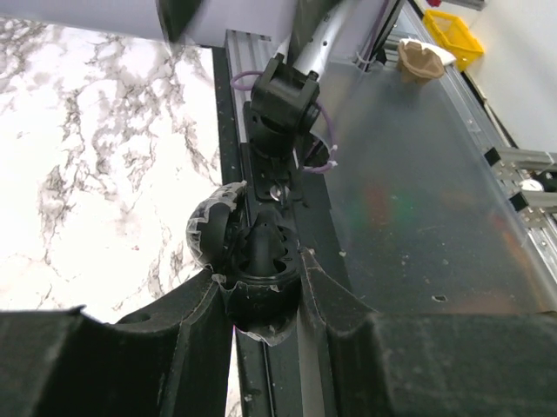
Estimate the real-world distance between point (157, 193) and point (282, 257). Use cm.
37.4
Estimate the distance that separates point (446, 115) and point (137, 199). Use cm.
65.4
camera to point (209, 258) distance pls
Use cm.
10.2
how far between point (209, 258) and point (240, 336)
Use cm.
30.7
